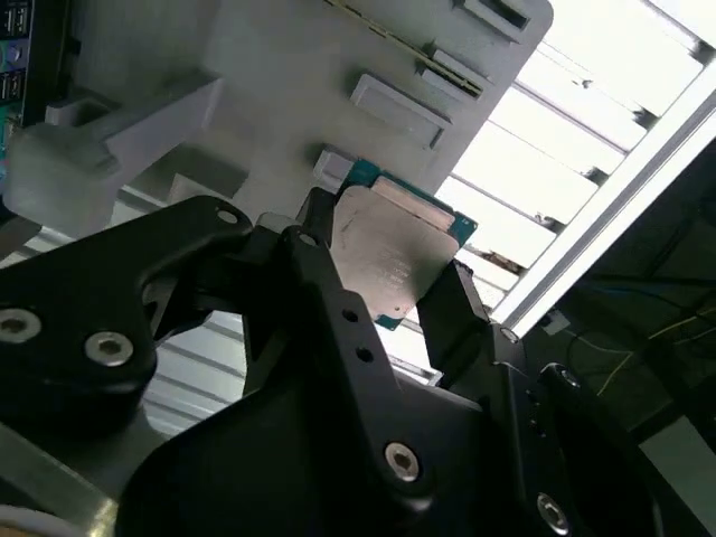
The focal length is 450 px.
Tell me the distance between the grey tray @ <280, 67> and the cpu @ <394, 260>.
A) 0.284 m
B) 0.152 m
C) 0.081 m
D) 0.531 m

B)

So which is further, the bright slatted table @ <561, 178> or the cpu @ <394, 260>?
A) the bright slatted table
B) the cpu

A)

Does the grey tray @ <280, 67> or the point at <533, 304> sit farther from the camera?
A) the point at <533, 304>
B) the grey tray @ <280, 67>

A)

